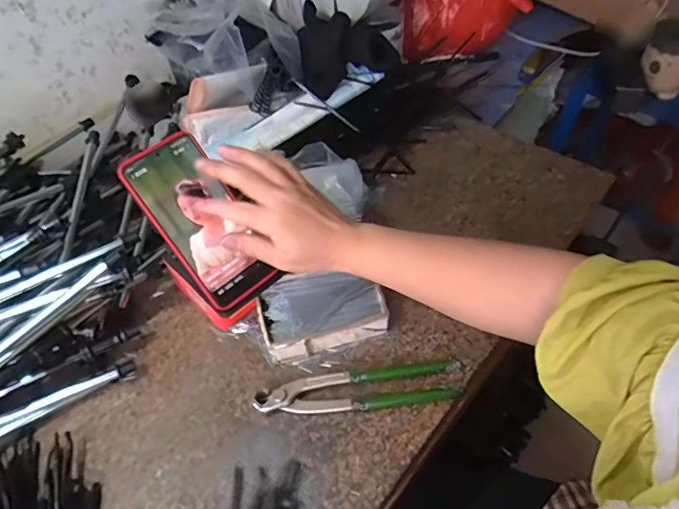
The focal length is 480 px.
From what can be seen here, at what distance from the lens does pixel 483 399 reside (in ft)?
3.52

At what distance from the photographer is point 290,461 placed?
1.432ft

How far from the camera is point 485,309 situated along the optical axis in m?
0.39

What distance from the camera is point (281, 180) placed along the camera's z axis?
416 mm

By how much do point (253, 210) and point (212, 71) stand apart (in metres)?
0.38

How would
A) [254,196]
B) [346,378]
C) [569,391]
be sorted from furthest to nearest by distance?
[346,378] → [254,196] → [569,391]

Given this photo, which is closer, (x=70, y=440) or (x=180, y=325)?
(x=70, y=440)

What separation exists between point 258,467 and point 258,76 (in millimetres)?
558

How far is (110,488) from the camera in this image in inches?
17.20

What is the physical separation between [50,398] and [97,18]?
523 millimetres

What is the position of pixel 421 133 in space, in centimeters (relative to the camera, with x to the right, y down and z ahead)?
(12.2, -18.0, 71.4)

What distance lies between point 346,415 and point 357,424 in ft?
0.04

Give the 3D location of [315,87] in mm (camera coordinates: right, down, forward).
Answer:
(-35, -239, 687)

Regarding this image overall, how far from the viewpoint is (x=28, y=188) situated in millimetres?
670

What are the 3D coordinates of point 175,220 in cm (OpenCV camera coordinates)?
(-15.3, -3.2, 45.1)

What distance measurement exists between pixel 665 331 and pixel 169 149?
1.362ft

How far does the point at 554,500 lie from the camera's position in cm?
51.3

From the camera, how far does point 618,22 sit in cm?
102.7

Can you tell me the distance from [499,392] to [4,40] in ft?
3.52

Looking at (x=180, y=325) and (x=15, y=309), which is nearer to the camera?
(x=15, y=309)

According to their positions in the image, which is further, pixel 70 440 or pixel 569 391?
pixel 70 440

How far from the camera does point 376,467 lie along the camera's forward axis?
0.43 meters

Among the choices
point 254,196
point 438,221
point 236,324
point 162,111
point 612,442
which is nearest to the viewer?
point 612,442
